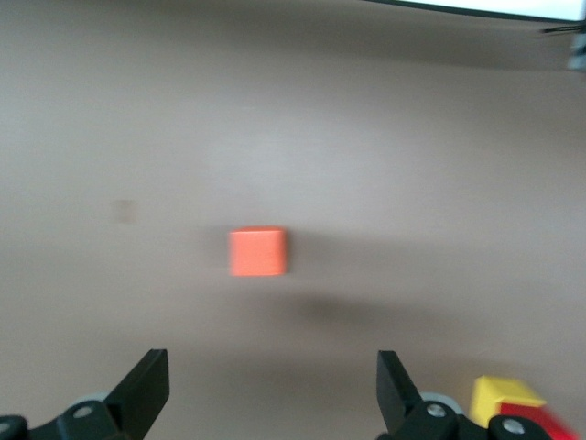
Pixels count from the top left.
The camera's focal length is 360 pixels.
Measured in 3D, the distance from the surface at (426, 223) to the surface at (218, 415) is 35cm.
Along the camera's viewing axis, the surface at (294, 398) is 44cm out.
From where the picture was taken, the surface at (458, 147) is about 40cm away.
